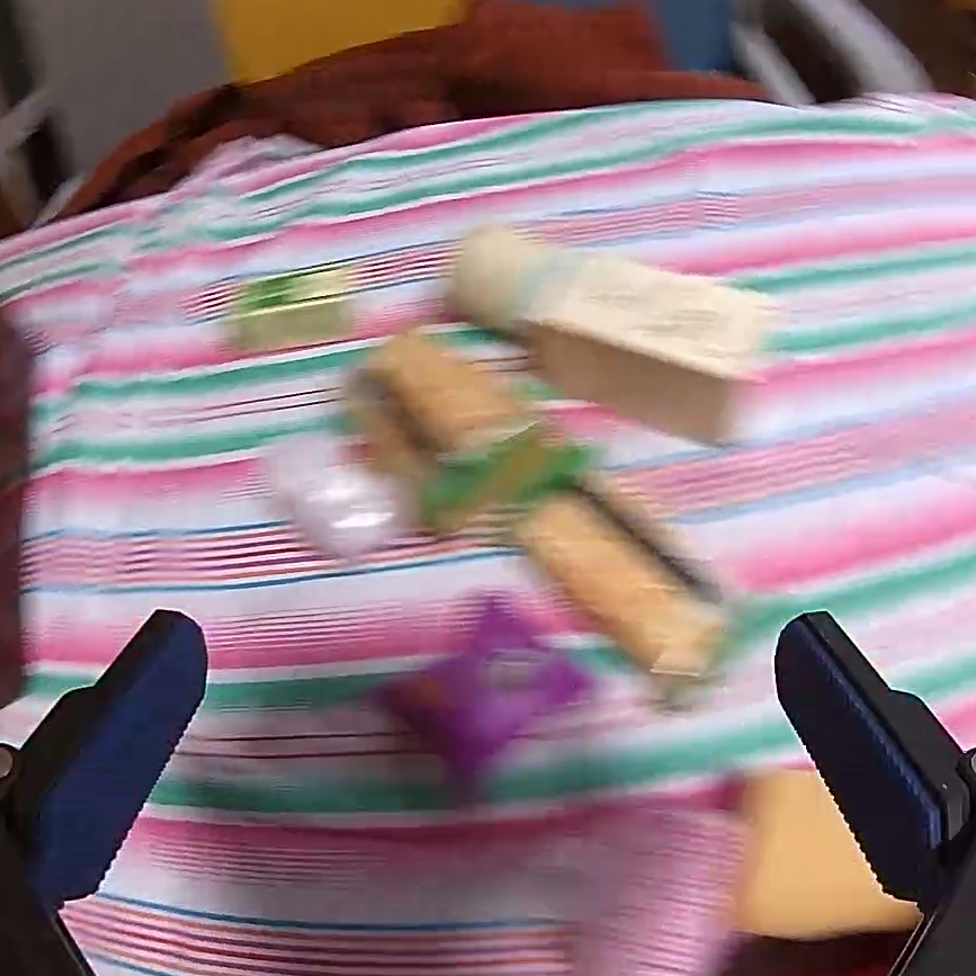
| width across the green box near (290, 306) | 4.0 cm |
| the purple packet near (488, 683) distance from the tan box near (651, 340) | 15.1 cm |
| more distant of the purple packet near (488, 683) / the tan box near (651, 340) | The tan box |
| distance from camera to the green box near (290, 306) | 35.8 cm |
